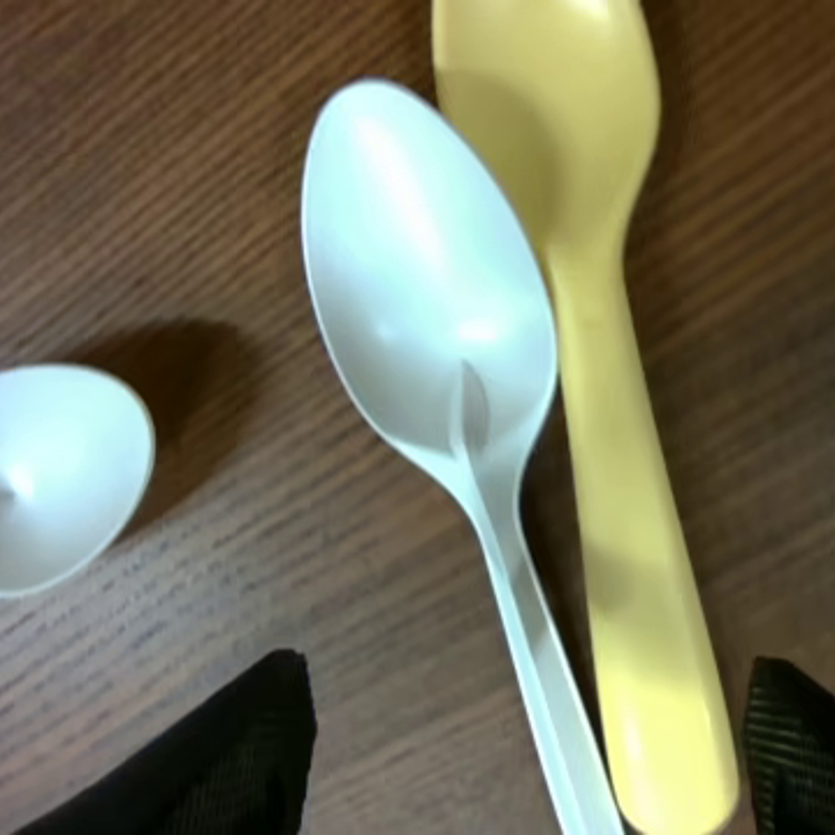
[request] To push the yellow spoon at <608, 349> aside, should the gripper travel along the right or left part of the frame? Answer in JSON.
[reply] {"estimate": "right"}
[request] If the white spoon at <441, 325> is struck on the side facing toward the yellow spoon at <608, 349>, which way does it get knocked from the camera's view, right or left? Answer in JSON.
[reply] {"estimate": "left"}
